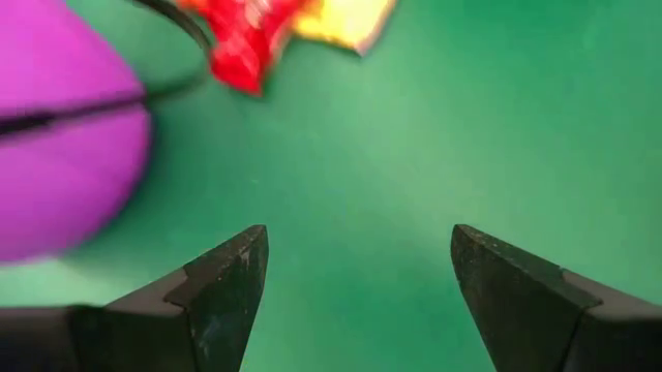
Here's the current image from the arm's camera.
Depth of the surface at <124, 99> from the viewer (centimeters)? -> around 17.1 centimeters
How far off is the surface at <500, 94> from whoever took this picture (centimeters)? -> around 18.0 centimeters
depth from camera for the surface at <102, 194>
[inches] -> around 7.0 inches
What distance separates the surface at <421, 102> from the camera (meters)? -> around 0.188 meters
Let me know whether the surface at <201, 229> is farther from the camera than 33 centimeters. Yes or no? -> no
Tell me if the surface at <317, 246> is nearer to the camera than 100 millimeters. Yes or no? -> no
